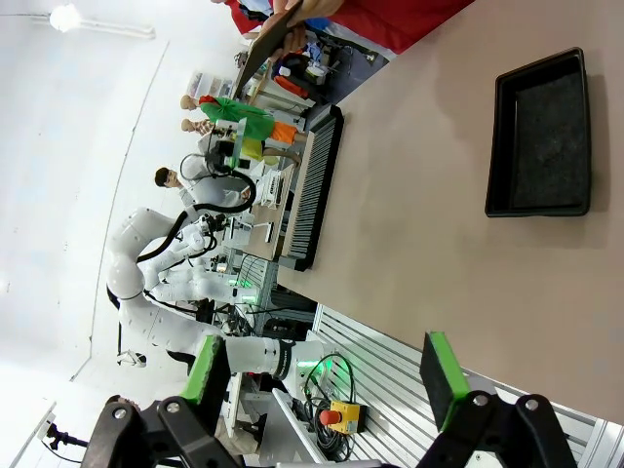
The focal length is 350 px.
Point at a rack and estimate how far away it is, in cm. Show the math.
Position in the image: (315, 184)
Opposite edges: (294, 269), (332, 106)
Apparent size = sqrt((332 - 294)^2 + (269 - 106)^2) = 167 px
Physical size ≈ 47.7 cm
Depth = focal length * physical size / apparent size = 350 * 47.7 / 167 = 100.0 cm
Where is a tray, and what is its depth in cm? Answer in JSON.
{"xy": [540, 136], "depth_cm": 32.7}
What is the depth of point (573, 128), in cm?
28.4
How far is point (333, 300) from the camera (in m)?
0.782
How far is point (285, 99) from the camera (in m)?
4.815
